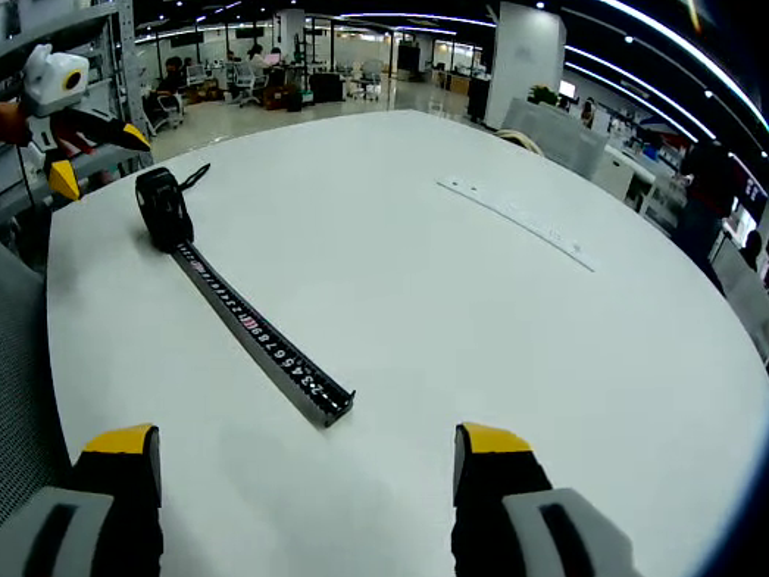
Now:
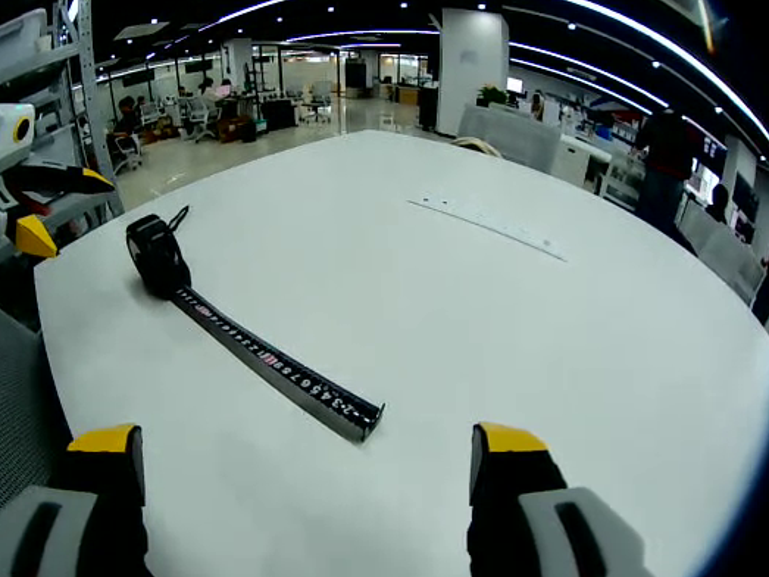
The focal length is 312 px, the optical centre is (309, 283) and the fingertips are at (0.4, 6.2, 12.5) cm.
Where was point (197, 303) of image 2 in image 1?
[194, 259]
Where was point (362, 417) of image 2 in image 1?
[330, 401]
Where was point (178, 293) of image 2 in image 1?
[178, 247]
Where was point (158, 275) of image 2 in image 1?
[160, 228]
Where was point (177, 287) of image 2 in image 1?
[178, 241]
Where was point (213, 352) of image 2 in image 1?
[200, 311]
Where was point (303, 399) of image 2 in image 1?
[273, 370]
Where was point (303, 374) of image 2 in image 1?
[280, 344]
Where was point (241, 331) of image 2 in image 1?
[229, 291]
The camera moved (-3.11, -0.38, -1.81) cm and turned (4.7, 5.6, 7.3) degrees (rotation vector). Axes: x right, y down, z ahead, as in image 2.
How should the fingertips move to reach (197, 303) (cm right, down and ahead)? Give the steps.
Same point in image 1: (194, 259)
Lens distortion: small
With the camera's turn undone = (194, 259) rotated by (-4.7, -5.6, -7.3) degrees = (158, 302)
Disparity in x = 158 - 197 = -39 px
Pixels from centre = 158 - 309 = -151 px
Depth = (focal length * move right - pixels from centre * move ahead) / disparity = (312 * (-3.11) - (-151) * (-1.81)) / (-39) = (-970.32 - 273.31) / (-39) = -1243.63 / (-39) = 31.9 cm
Right of the camera ~ -12.0 cm
Down from the camera ~ 2.2 cm
Offset = (right, down, depth) - fingertips = (-12.0, 2.2, 31.9) - (0.4, 6.2, 12.5) = (-12.4, -4.0, 19.4) cm
Between the fingers? no
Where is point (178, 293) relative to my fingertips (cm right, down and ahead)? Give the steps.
Same point in image 1: (178, 247)
Lens distortion: small
With the camera's turn undone = (178, 247) rotated by (-4.7, -5.6, -7.3) degrees = (139, 291)
Disparity in x = 139 - 178 = -39 px
Pixels from centre = 139 - 309 = -170 px
Depth = (focal length * move right - pixels from centre * move ahead) / disparity = (312 * (-3.11) - (-170) * (-1.81)) / (-39) = (-970.32 - 307.7) / (-39) = -1278.02 / (-39) = 32.8 cm
Right of the camera ~ -14.7 cm
Down from the camera ~ 1.1 cm
Offset = (right, down, depth) - fingertips = (-14.7, 1.1, 32.8) - (0.4, 6.2, 12.5) = (-15.1, -5.1, 20.3) cm
Between the fingers? no
